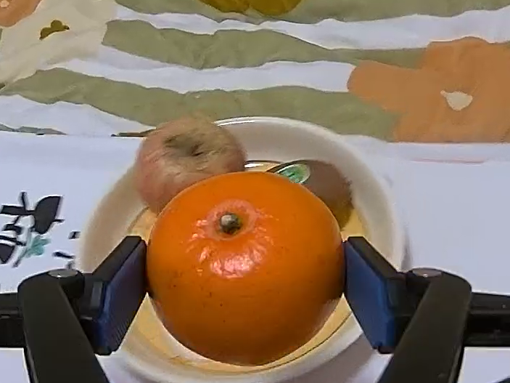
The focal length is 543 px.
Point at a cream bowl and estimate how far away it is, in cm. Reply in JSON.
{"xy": [383, 196], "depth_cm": 31.9}
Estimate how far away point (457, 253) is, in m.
0.313
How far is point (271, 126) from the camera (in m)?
0.379
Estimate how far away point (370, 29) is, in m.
0.789
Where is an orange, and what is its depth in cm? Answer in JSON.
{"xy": [244, 268], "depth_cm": 12.0}
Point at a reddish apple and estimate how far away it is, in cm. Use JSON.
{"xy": [188, 155], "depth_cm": 32.4}
